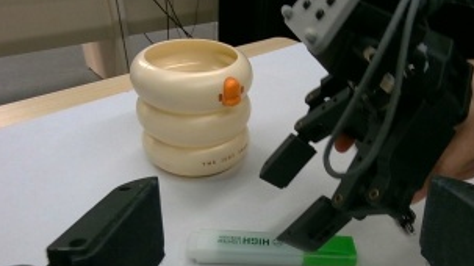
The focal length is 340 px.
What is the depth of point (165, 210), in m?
0.28
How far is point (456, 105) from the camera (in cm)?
15.8
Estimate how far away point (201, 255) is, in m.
0.23
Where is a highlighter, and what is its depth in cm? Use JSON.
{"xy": [216, 246], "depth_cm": 23.7}
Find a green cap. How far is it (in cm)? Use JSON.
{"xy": [335, 255], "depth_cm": 24.0}
